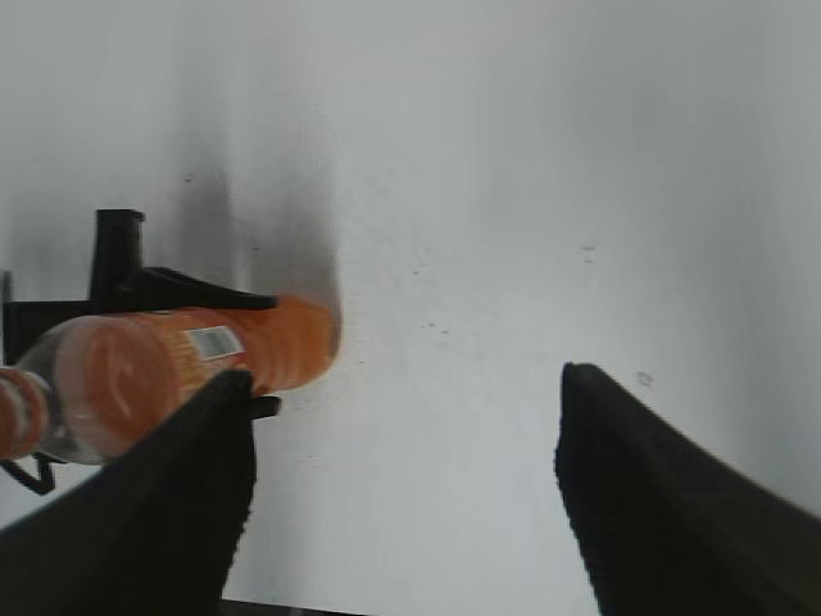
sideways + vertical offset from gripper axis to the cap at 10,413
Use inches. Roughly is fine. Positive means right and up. -5, -2
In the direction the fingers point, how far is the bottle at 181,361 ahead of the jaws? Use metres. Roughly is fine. 0.13
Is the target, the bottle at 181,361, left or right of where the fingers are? left
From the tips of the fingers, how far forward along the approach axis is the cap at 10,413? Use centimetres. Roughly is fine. 7
